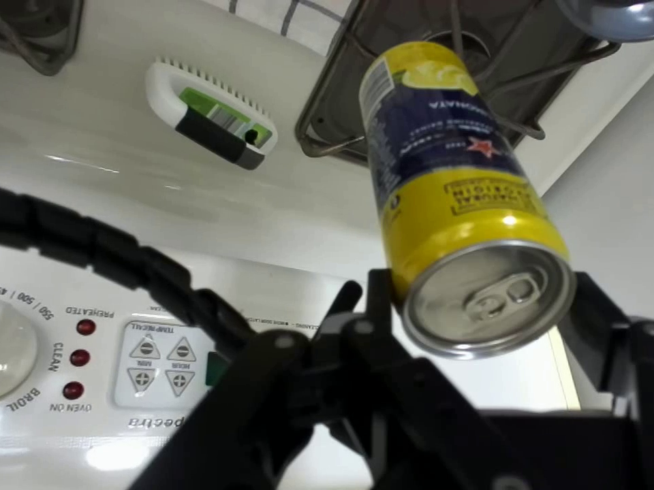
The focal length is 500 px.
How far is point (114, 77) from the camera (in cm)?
37.0
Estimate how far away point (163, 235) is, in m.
0.412
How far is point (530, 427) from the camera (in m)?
0.091
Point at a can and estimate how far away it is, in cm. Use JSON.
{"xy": [449, 130], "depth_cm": 16.1}
